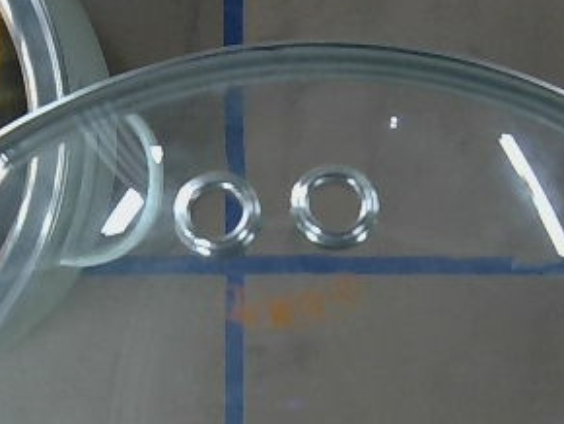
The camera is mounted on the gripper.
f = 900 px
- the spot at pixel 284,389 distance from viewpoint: 42.8cm
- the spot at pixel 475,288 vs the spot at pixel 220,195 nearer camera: the spot at pixel 220,195
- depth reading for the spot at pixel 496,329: 43.6cm
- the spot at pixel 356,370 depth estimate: 43.6cm
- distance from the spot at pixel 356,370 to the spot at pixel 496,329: 7.1cm
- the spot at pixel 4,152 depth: 18.3cm
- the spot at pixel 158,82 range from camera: 18.6cm
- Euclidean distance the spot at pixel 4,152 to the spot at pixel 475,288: 30.4cm
